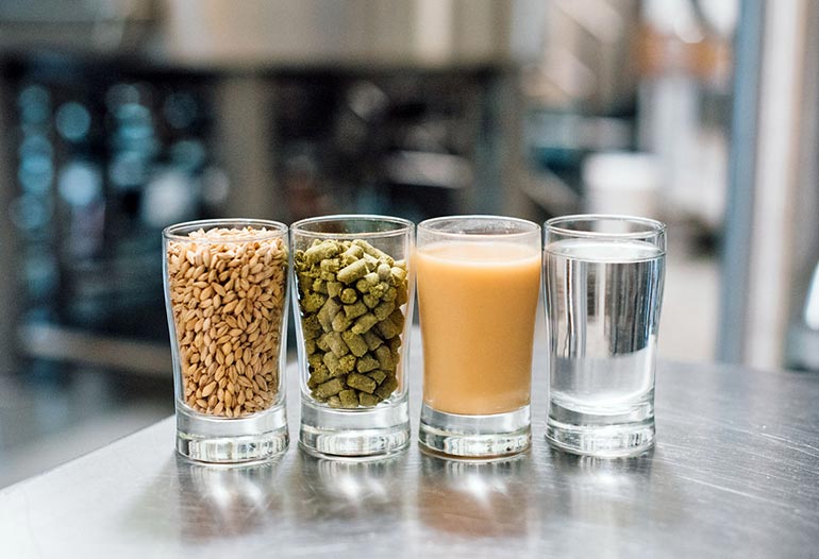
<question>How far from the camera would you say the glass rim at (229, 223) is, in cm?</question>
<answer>about 67.1 centimetres</answer>
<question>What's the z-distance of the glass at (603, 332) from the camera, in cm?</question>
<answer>about 65.1 centimetres</answer>
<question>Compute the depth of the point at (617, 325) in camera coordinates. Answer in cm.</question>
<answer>about 65.0 centimetres</answer>
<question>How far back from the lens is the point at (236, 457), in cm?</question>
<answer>about 64.6 centimetres</answer>
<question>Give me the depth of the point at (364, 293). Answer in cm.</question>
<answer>about 63.7 centimetres</answer>
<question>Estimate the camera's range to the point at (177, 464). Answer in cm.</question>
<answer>about 64.5 centimetres</answer>
